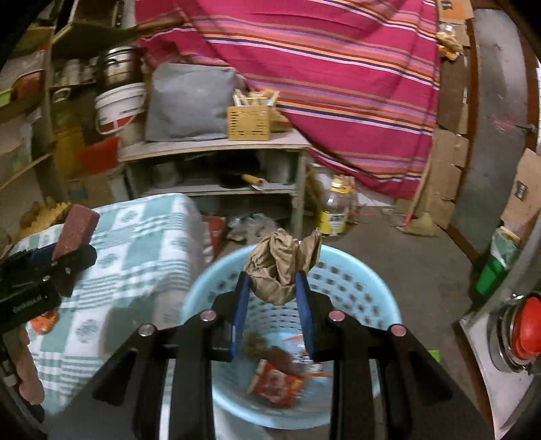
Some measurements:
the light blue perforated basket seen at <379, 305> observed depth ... 9.0 inches
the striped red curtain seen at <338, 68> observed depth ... 31.6 inches
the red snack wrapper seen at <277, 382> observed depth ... 11.3 inches
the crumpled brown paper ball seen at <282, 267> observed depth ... 4.5 inches
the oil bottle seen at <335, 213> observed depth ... 40.1 inches
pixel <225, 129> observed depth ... 28.9 inches
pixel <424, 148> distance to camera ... 41.6 inches
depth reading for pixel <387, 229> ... 47.5 inches
